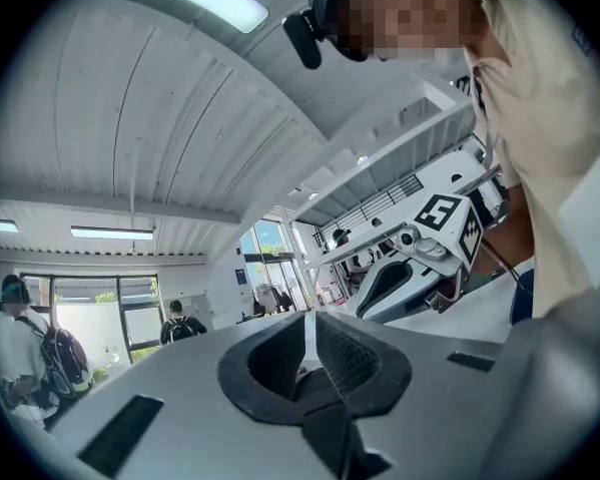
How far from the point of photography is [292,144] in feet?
5.667

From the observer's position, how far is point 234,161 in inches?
65.54

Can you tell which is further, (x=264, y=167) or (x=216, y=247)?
(x=216, y=247)

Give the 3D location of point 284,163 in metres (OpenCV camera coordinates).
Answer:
(-0.215, -1.063, 1.979)

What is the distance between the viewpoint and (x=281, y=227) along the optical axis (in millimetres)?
7265

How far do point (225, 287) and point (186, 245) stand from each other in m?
1.482

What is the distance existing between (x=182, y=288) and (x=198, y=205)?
2.135m

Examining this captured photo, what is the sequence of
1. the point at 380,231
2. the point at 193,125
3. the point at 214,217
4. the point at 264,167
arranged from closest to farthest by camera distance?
the point at 380,231
the point at 193,125
the point at 264,167
the point at 214,217

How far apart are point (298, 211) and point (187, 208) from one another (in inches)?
72.76

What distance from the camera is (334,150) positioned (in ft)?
5.409

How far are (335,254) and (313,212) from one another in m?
0.493

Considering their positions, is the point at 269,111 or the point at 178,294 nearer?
the point at 269,111

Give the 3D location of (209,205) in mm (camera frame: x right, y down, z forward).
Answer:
(-1432, -538, 2189)

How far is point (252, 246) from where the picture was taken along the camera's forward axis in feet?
17.724

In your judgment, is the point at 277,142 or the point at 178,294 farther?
the point at 178,294

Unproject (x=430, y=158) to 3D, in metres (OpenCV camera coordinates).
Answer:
(1.213, -0.767, 1.040)

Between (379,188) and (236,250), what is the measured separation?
14.357ft

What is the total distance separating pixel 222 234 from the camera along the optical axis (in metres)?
3.009

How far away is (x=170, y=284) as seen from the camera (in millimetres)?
2767

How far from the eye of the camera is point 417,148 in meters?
0.883

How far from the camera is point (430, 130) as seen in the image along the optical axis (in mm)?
709

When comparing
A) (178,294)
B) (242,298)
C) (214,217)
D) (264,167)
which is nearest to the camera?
(264,167)

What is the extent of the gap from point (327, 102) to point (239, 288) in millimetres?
4398
